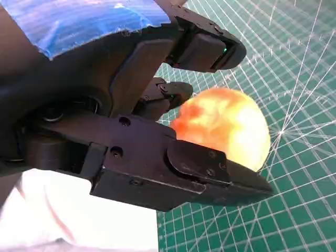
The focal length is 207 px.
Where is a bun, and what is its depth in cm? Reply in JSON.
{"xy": [223, 126], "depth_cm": 12.5}
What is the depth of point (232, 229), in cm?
13.7
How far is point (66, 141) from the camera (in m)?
0.061
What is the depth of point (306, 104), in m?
0.142
